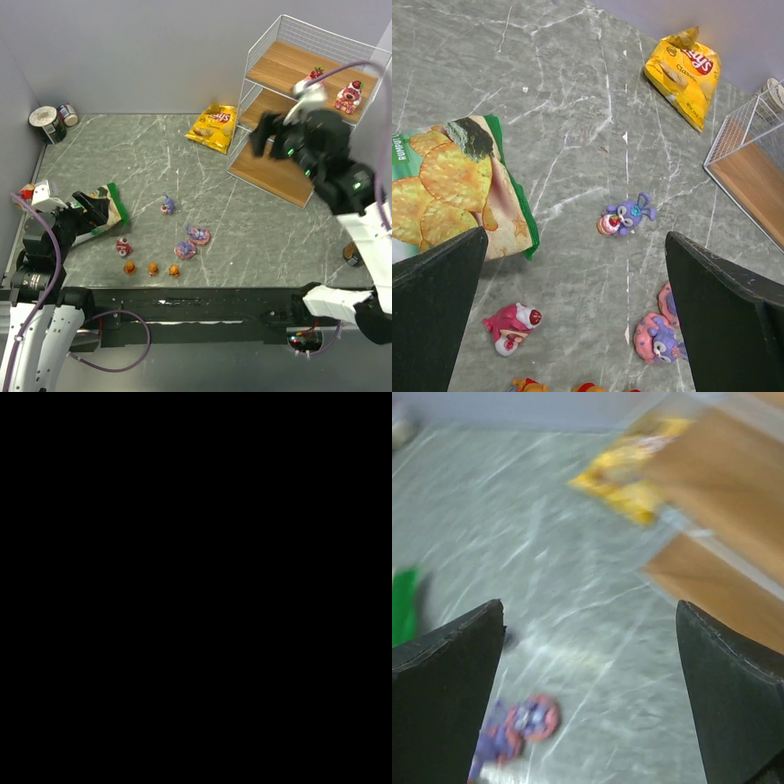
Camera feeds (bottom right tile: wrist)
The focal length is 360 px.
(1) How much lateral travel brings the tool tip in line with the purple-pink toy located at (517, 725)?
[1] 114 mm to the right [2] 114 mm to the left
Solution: 2
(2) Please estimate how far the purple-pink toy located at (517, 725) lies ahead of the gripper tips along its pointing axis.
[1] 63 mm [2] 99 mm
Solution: 1
